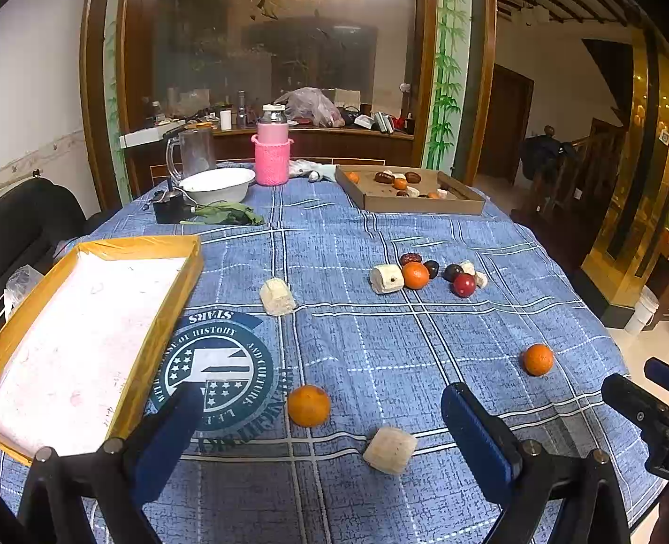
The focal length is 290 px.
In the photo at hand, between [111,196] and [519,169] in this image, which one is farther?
[519,169]

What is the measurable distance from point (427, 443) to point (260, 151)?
1.948ft

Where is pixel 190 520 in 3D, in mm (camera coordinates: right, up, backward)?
(-92, -157, -115)

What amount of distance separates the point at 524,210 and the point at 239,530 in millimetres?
3532

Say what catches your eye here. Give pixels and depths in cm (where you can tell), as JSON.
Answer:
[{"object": "blue checked tablecloth", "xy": [370, 334], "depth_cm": 27.6}, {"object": "empty yellow-rimmed tray", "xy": [169, 301], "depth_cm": 23.9}, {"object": "white bowl", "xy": [218, 185]}, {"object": "pale block", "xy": [389, 449], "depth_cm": 15.7}, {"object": "black chair", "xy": [0, 240]}]

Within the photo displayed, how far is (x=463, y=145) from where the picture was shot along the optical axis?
1.067 m

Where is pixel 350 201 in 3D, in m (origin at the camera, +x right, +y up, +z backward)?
(0.032, 0.141, -0.565)

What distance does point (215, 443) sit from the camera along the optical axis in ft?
0.553

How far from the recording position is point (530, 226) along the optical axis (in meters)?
2.483

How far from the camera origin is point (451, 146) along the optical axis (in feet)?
3.681

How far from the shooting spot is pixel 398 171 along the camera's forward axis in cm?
70.3

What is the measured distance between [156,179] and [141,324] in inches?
41.64

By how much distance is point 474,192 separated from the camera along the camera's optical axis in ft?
1.988

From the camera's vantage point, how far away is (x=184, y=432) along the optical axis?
77 millimetres

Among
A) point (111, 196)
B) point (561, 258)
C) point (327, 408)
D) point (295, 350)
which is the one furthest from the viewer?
point (561, 258)

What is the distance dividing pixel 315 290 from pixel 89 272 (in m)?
0.337

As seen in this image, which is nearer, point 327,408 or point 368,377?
point 327,408

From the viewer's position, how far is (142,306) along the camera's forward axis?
27.8 centimetres
